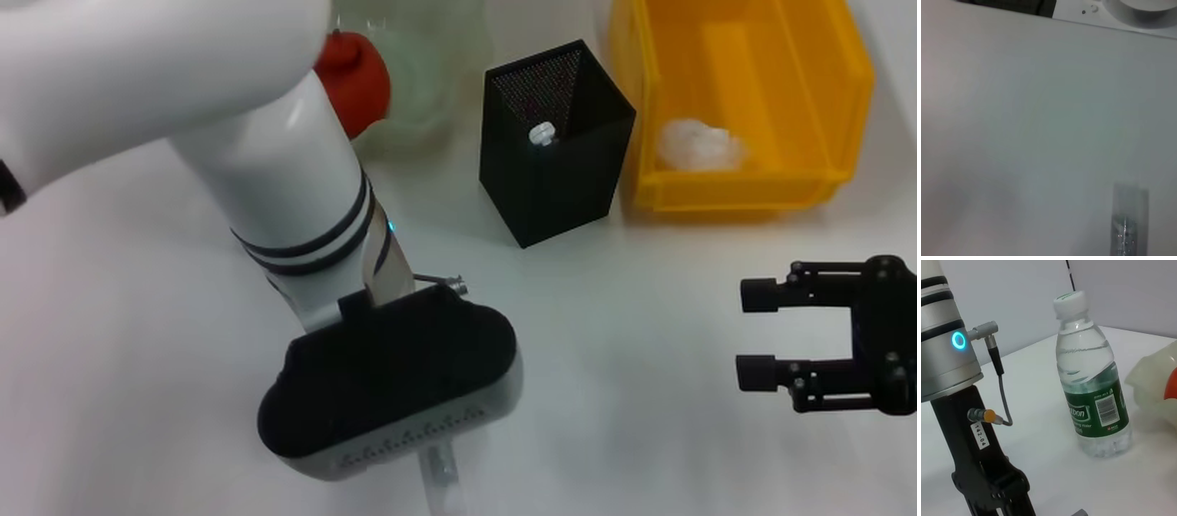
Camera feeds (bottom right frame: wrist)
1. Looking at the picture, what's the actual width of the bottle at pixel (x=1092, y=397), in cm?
5.9 cm
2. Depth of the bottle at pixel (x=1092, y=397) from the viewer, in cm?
44.7 cm
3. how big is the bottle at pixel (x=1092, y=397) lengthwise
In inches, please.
7.1 in
